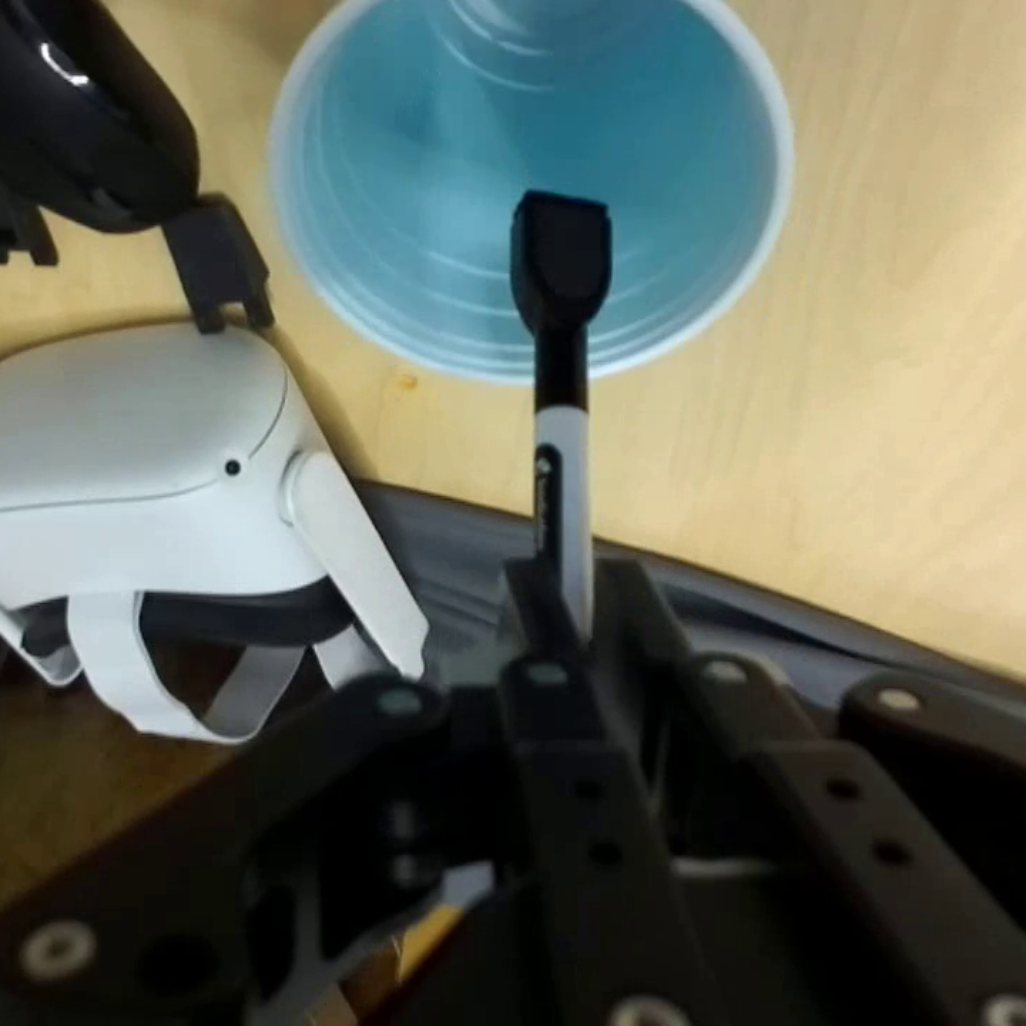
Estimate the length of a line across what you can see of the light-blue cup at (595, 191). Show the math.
Actual size ≈ 9.6 cm
Opposite edges: (272, 191), (790, 191)
Size in pixels = 790 - 272 = 518 px
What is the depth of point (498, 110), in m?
0.258
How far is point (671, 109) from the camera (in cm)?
23.4
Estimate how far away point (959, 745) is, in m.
0.112
